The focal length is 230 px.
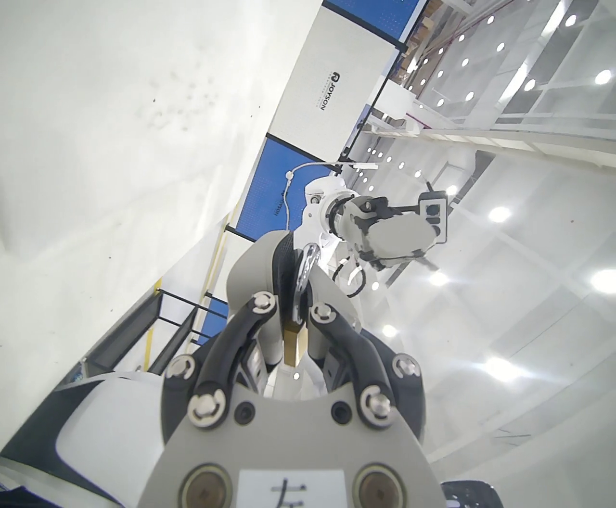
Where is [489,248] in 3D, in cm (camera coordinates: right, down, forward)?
(506.2, -14.6, 592.9)

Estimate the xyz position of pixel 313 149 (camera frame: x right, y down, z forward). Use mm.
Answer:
(173, -1299, 2840)

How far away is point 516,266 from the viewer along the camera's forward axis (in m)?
5.402

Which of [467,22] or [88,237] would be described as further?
[467,22]

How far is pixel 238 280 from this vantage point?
0.104 meters

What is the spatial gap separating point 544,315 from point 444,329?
84.41 inches

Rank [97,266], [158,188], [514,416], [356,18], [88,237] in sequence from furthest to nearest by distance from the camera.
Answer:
[514,416] → [356,18] → [158,188] → [97,266] → [88,237]

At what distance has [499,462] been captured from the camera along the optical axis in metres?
4.612

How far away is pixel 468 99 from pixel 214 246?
25.396 feet

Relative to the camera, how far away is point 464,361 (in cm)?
564.0

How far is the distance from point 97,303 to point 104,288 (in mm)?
19

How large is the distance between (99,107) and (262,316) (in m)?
0.154

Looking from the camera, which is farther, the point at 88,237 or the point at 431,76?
the point at 431,76

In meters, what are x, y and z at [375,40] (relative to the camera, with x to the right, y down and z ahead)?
(0.765, -2.165, 2.207)

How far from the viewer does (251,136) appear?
46.6cm

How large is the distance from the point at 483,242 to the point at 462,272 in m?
0.964

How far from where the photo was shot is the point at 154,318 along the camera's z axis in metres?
2.221

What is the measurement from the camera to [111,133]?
142mm

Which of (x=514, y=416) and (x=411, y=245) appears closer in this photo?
(x=411, y=245)

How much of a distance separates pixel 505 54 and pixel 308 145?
23.348 ft

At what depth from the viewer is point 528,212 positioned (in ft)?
17.839

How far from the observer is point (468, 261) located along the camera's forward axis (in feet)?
20.335

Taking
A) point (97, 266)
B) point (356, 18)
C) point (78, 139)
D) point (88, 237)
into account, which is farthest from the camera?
point (356, 18)
